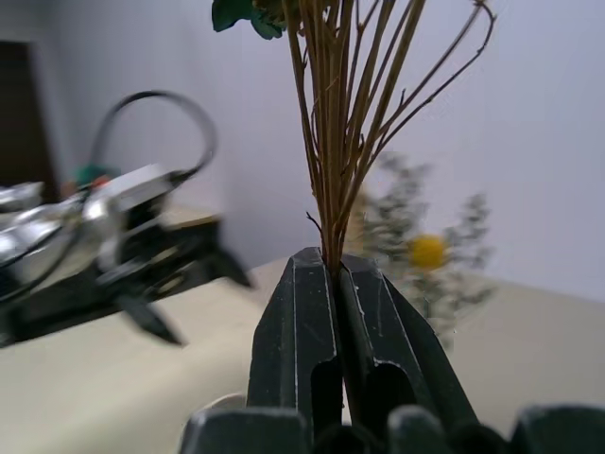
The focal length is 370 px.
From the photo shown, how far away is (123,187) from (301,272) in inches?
10.20

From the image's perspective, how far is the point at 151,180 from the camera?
306 mm

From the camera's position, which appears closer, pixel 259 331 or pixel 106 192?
pixel 259 331

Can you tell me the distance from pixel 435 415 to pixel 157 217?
0.983 feet

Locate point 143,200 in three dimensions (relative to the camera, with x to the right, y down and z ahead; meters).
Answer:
(-0.124, -0.022, 0.299)

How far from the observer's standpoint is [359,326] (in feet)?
0.217

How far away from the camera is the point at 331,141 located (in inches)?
3.20

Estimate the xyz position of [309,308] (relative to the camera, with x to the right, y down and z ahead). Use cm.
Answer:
(0.2, 1.5, 6.8)

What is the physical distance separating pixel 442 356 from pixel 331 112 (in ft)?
0.173

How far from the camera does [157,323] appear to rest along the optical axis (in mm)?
273

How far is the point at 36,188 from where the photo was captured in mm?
351

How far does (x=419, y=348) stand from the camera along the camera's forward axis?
64mm

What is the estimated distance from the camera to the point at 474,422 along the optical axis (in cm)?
5.5

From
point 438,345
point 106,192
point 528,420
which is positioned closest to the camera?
point 528,420

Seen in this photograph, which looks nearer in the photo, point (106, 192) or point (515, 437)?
point (515, 437)

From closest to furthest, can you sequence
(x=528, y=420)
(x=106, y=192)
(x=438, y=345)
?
(x=528, y=420), (x=438, y=345), (x=106, y=192)

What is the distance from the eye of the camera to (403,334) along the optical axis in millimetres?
65

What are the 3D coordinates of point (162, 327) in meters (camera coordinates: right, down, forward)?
(-0.099, 0.074, 0.272)

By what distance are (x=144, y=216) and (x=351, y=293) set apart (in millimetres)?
274

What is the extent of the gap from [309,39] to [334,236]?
44 millimetres

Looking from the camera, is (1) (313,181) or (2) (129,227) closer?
(1) (313,181)

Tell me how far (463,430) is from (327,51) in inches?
2.87

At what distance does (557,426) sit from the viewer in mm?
44
